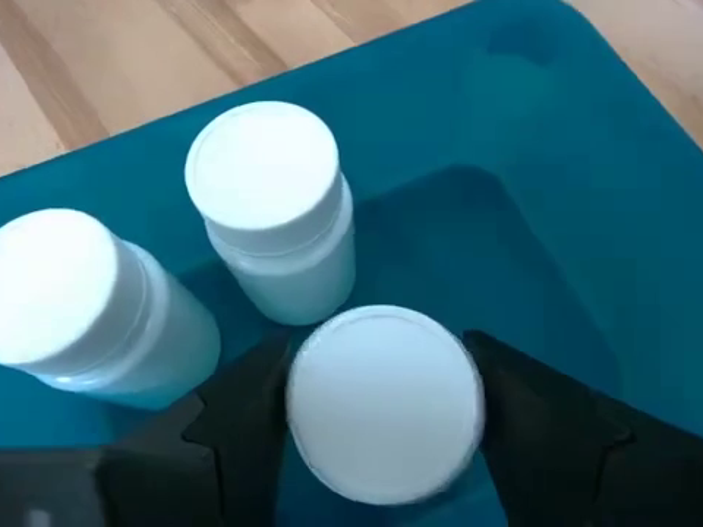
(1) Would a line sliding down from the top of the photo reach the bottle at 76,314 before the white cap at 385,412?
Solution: yes
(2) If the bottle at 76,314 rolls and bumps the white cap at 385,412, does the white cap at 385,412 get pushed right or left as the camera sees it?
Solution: right
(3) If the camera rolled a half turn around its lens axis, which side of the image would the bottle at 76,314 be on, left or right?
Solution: right
